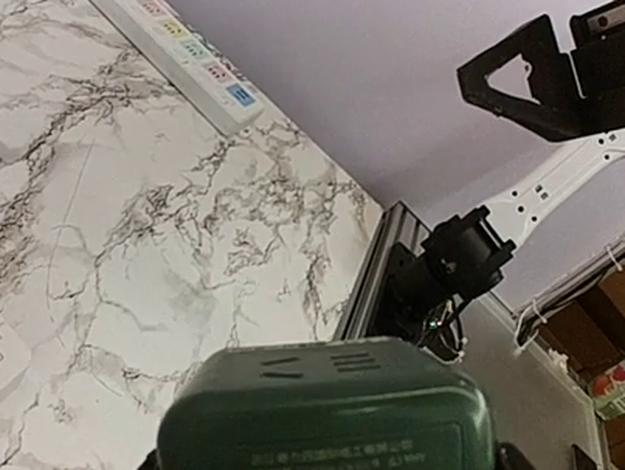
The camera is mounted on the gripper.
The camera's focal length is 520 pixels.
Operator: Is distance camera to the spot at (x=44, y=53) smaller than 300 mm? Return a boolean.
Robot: False
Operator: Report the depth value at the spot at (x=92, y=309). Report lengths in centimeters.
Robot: About 34.9 cm
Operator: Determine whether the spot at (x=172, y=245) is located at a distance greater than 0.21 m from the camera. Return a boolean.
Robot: True
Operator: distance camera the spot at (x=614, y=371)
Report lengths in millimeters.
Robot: About 854 mm
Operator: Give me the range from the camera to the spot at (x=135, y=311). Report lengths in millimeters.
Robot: About 375 mm
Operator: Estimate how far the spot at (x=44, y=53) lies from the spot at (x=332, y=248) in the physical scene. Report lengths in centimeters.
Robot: About 38.4 cm
